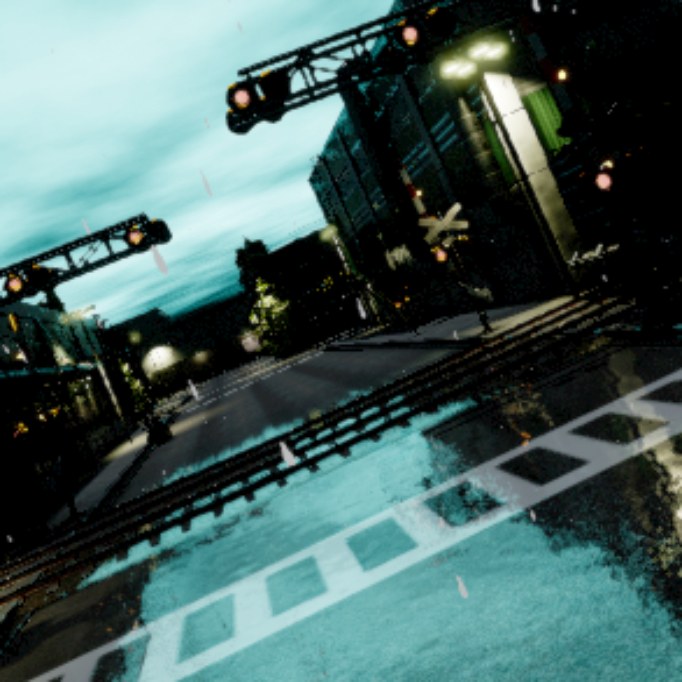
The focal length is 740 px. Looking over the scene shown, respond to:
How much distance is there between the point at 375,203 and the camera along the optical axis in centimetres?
5100

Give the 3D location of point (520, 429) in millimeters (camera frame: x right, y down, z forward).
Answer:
(3418, 1633, 14508)

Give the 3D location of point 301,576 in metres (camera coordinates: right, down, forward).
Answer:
(-0.61, 3.52, 11.58)

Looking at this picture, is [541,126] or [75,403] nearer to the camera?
[541,126]

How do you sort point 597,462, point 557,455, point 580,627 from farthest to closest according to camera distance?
point 557,455
point 597,462
point 580,627

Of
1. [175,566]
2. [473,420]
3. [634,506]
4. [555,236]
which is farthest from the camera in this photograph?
[555,236]

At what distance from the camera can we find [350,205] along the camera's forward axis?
58.2 m

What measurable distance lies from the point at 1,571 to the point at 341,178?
42.5 meters

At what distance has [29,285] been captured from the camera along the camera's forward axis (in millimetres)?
25541

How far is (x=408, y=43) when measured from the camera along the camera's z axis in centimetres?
1650

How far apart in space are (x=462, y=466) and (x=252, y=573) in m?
4.13

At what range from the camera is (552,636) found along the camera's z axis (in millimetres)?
7102

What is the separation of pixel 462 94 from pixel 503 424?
58.8 ft

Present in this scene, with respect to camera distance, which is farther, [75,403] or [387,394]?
[75,403]

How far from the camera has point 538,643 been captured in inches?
279

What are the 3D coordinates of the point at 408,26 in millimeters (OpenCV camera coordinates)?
(1528, -7185, 16503)

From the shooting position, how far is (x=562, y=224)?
2860 centimetres

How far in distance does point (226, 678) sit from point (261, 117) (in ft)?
40.1

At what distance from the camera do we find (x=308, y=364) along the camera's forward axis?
60.8m

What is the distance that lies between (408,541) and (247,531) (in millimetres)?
5423

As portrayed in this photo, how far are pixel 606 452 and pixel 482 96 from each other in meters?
21.2

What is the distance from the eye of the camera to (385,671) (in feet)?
25.4

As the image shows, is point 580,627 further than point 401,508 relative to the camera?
No
